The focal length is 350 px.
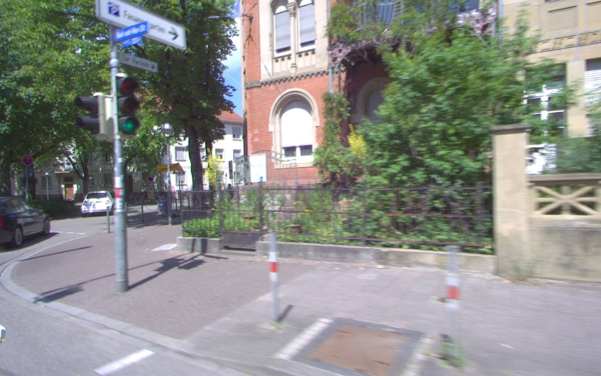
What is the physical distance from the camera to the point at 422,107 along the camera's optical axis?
6034 mm

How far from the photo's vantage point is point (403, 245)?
5.77m

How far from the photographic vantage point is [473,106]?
596 cm

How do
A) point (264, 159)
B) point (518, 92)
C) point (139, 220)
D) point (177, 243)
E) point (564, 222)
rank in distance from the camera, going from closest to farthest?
point (564, 222) < point (518, 92) < point (177, 243) < point (264, 159) < point (139, 220)

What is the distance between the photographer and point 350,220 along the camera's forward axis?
6713mm

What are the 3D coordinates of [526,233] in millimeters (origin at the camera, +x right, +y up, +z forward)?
(3111, -599, 4695)

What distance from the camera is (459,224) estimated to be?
542cm

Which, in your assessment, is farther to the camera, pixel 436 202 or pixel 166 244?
pixel 166 244

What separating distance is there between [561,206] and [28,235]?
13.8 m

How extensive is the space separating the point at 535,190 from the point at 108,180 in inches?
2111

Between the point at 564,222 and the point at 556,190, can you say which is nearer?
the point at 564,222

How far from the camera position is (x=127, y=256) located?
213 inches

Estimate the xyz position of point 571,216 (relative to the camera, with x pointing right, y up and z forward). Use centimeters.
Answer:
(362, -37, 453)

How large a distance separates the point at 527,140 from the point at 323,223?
173 inches

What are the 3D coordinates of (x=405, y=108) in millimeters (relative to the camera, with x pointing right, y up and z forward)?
(1735, 1250, 5724)

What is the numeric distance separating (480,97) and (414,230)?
249 centimetres

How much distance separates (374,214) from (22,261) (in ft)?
26.5

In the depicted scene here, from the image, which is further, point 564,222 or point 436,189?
point 436,189

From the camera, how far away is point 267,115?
13830 mm

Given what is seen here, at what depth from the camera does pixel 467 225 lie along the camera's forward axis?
17.6 ft

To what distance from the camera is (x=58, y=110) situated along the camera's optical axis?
19812 millimetres

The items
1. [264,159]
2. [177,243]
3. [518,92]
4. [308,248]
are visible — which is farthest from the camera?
[264,159]

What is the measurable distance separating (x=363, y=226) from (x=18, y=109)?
2138 centimetres
